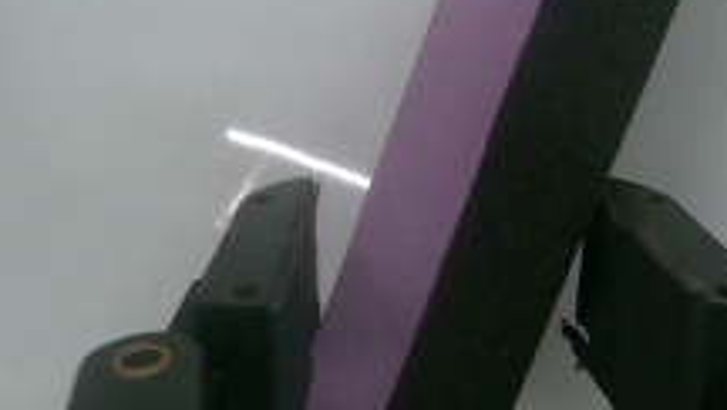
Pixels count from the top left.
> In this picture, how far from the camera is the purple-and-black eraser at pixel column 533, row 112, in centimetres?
8.5 cm
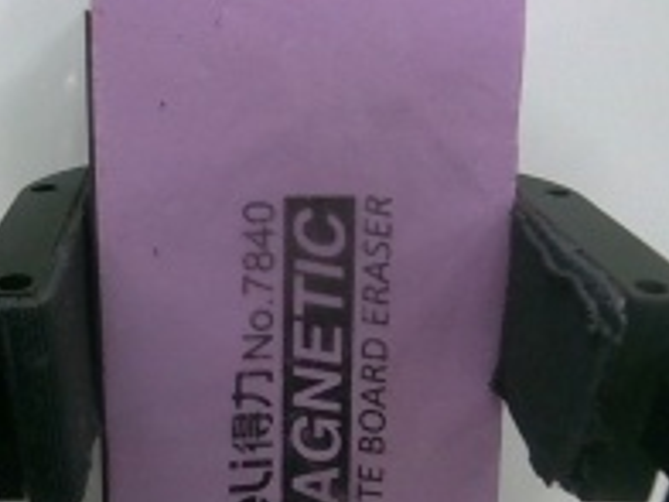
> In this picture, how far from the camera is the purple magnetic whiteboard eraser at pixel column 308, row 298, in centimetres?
9.6 cm
